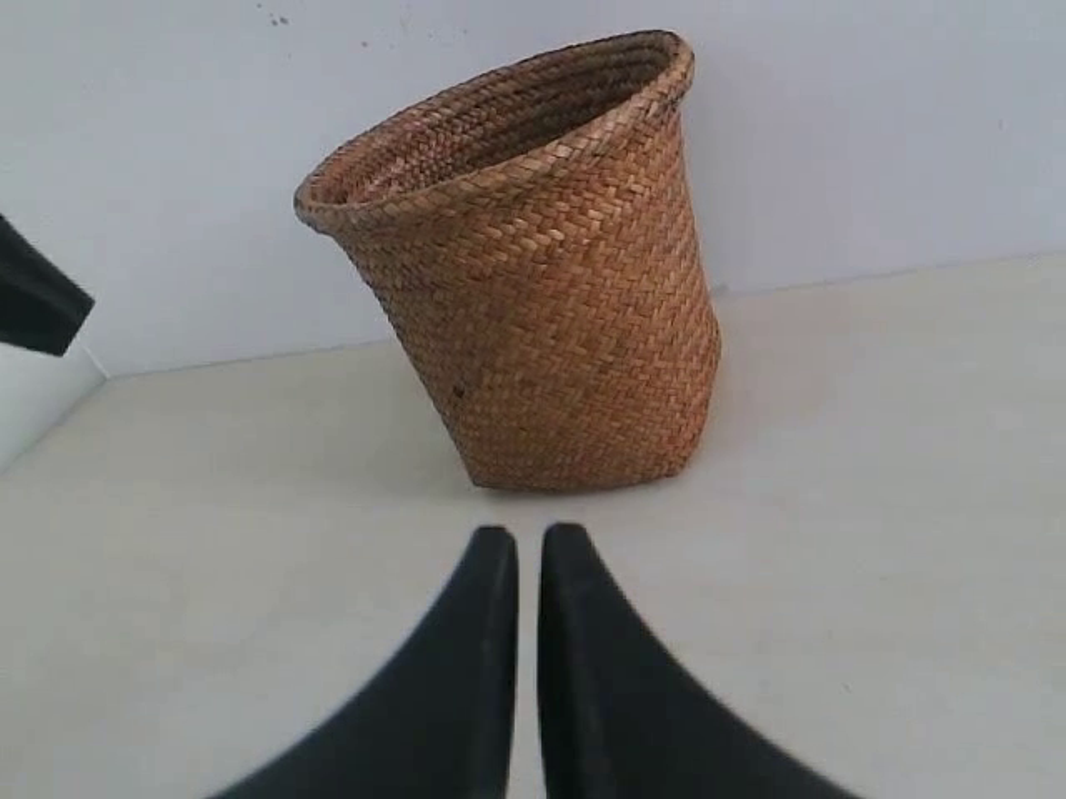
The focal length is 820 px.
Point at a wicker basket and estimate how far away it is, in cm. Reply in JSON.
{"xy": [512, 215], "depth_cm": 42.0}
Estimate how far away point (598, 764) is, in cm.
6.3
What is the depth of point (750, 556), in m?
0.460
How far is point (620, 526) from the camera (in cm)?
51.7
